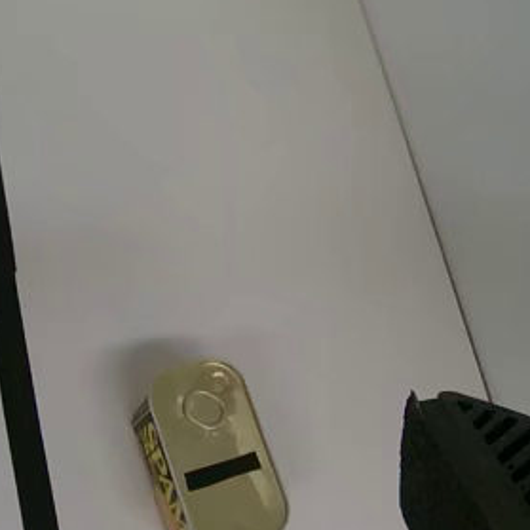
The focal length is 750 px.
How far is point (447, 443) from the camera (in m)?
0.10
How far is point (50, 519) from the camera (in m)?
0.40
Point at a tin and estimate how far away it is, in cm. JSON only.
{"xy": [208, 460], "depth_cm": 38.7}
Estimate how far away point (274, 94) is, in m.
0.54
